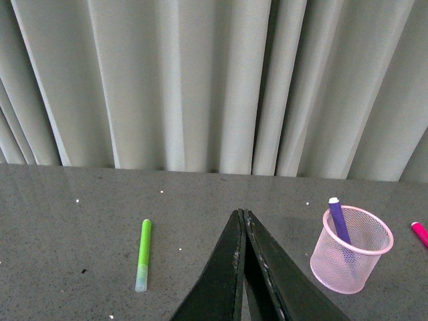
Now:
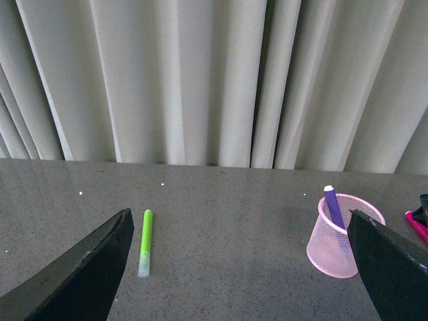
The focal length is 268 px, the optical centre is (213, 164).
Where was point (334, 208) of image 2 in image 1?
[340, 222]
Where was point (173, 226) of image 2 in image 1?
[172, 236]
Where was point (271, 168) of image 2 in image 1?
[273, 176]
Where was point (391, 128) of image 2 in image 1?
[396, 136]
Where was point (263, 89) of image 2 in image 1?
[266, 95]
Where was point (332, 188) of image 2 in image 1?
[337, 200]
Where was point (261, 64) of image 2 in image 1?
[263, 69]
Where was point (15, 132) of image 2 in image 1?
[11, 137]
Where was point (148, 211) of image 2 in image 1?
[147, 221]
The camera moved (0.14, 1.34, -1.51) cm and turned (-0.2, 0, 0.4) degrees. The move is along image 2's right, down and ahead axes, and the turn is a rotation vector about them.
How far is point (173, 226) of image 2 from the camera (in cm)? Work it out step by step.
In image 1: (172, 236)
Lens distortion: small
Corrected for the turn = (172, 236) rotated by (0.2, 0, -0.4) degrees = (173, 235)
Disparity in y = 235 - 226 = 9 px, too small to triangulate
Depth ~ 47.7 cm
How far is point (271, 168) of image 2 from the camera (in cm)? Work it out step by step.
In image 1: (273, 176)
Lens distortion: small
Corrected for the turn = (273, 176) rotated by (0.2, 0, -0.4) degrees = (273, 175)
Disparity in y = 175 - 168 = 7 px, too small to triangulate
Depth ~ 67.4 cm
